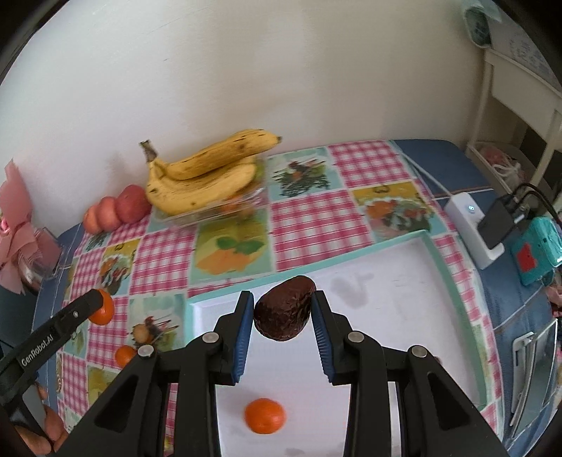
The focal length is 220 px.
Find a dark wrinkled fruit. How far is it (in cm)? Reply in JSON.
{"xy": [281, 313], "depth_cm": 11.2}
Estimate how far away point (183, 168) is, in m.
0.280
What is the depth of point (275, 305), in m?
0.114
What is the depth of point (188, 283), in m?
0.267
